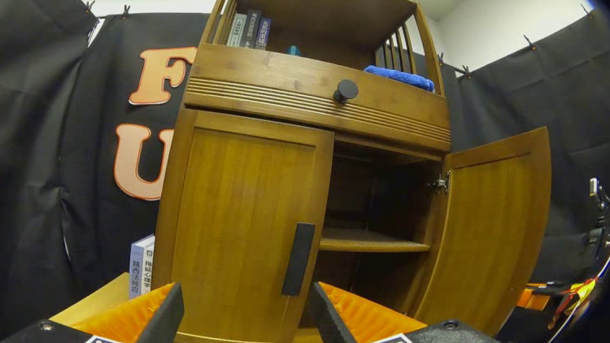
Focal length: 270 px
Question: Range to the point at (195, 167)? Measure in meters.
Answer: about 0.404 m

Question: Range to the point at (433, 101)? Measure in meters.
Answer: about 0.532 m

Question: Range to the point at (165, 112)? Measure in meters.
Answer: about 0.921 m

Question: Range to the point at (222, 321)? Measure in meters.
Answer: about 0.408 m

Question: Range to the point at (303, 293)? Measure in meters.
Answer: about 0.442 m

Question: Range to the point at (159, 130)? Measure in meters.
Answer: about 0.914 m

